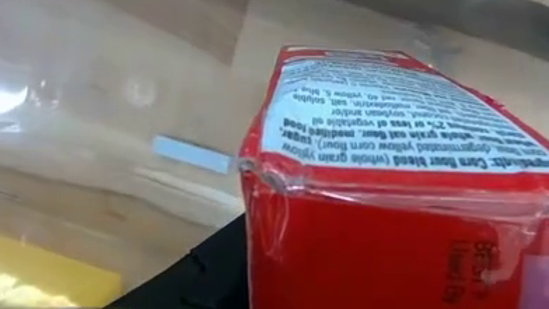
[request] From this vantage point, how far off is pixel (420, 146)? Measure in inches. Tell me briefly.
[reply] 2.3 in or so.
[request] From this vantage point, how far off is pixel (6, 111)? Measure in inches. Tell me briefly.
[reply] 9.6 in or so.
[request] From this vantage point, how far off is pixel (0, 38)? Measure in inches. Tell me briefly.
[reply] 9.3 in or so.
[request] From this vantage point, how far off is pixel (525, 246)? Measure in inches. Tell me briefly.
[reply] 1.9 in or so.
